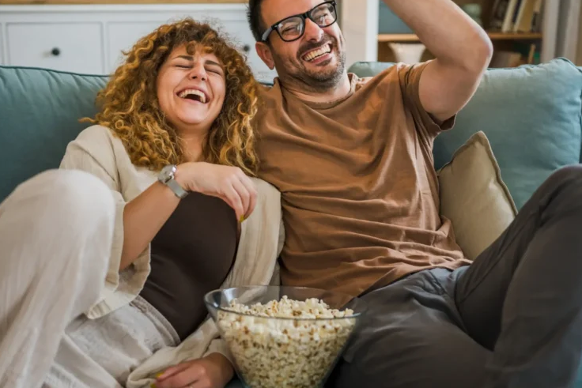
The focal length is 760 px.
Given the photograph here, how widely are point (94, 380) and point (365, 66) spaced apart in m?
1.09

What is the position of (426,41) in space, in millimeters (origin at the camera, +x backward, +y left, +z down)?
(-1555, -277, -312)

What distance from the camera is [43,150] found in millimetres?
1622

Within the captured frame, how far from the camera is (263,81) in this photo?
6.29ft

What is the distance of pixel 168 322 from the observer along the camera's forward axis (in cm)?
144

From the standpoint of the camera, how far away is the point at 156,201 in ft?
4.30

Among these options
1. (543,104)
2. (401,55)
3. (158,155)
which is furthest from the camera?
(401,55)

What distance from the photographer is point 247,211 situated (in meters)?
1.35

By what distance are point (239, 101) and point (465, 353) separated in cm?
72

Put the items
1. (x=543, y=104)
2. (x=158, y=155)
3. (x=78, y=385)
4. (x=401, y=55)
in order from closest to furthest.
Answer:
(x=78, y=385) < (x=158, y=155) < (x=543, y=104) < (x=401, y=55)

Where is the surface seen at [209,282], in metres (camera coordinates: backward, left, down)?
(-1.51, 0.16, 0.17)

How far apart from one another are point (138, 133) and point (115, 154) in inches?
2.6

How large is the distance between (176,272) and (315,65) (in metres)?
0.57

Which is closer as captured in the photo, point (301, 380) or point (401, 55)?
point (301, 380)

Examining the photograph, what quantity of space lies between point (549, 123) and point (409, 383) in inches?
35.0

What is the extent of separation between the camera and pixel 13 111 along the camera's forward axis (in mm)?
1622

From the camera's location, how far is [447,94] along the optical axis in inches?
62.9

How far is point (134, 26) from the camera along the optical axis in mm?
3719

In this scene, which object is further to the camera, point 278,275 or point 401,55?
point 401,55

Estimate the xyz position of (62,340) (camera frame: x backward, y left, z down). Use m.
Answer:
(-1.27, 0.38, 0.24)

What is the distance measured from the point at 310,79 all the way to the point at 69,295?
82 centimetres

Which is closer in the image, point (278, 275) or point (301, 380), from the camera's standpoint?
point (301, 380)

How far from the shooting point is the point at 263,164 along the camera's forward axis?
166cm
